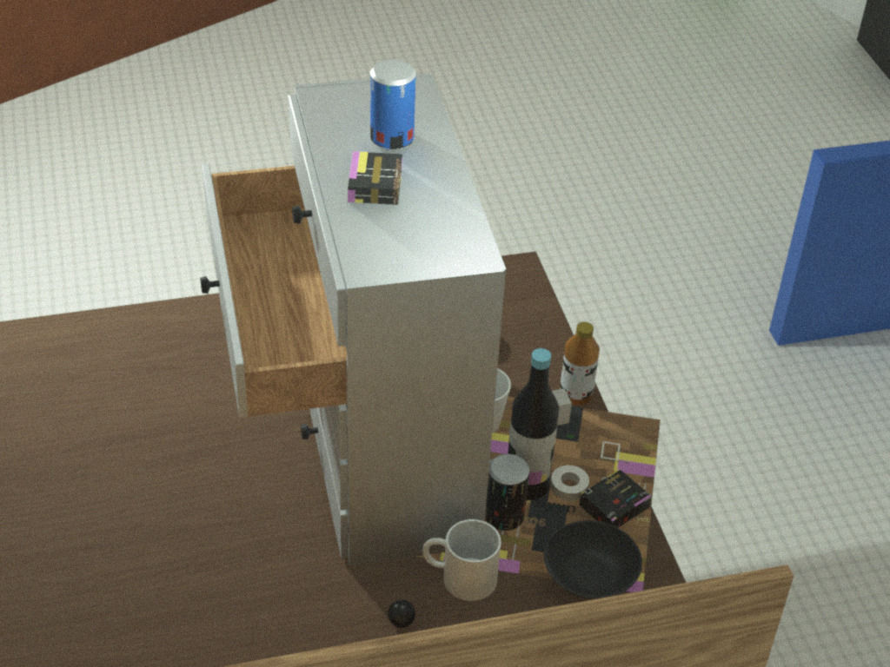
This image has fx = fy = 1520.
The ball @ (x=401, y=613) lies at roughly 2.3 m from the camera.
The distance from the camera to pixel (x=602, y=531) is 2.5 m.
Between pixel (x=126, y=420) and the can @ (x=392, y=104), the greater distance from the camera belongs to pixel (x=126, y=420).
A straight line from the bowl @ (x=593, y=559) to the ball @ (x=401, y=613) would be 0.3 m long.
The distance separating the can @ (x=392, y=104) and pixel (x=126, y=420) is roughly 0.8 m.
